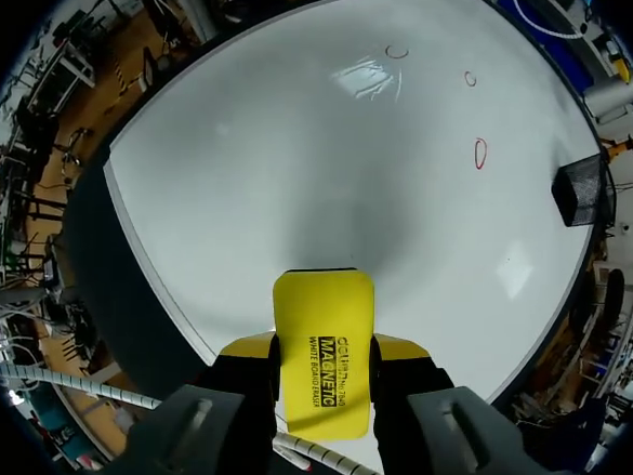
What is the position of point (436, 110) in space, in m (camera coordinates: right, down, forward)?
(0.125, -0.134, 0.190)

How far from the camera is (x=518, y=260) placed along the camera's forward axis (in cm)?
18.0

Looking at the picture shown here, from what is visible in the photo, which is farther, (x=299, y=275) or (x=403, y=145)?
(x=403, y=145)

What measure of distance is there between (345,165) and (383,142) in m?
0.043

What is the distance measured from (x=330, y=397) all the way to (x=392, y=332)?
0.367ft

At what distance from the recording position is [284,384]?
9.0 cm

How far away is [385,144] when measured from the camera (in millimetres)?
189

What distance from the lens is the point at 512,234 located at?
0.182 m

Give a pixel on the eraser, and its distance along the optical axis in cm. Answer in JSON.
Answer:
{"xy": [321, 352], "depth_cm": 9.0}

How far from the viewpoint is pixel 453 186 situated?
18.6 centimetres

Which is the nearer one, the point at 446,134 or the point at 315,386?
the point at 315,386

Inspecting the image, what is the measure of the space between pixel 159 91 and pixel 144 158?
102mm

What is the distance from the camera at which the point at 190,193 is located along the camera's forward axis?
19.1 centimetres

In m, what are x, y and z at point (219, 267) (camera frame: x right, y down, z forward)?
(-0.086, 0.026, 0.187)

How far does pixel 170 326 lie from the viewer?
0.605 ft

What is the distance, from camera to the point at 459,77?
0.191 meters

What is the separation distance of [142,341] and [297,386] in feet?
0.722

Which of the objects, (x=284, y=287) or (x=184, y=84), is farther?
(x=184, y=84)
